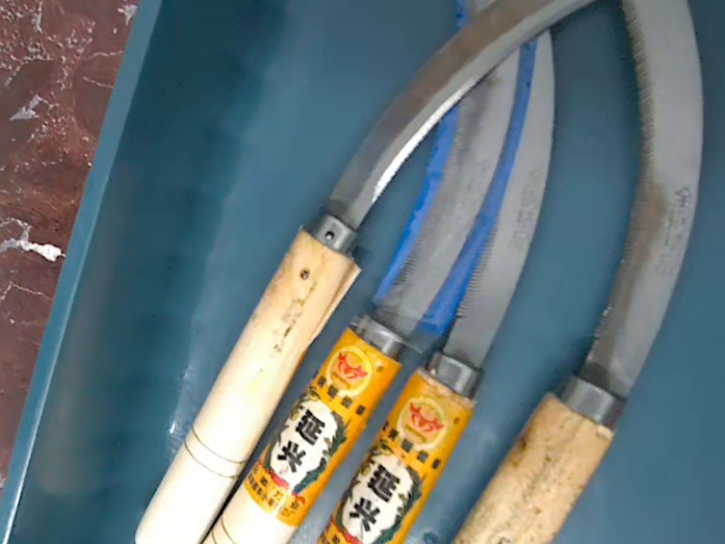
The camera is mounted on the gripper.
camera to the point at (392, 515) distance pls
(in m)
0.229 meters

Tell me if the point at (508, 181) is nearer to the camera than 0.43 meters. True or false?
true

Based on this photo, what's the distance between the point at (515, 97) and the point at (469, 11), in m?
0.030 meters

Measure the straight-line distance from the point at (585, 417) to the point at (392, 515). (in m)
0.062 meters

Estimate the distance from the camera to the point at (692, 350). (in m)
0.240 meters

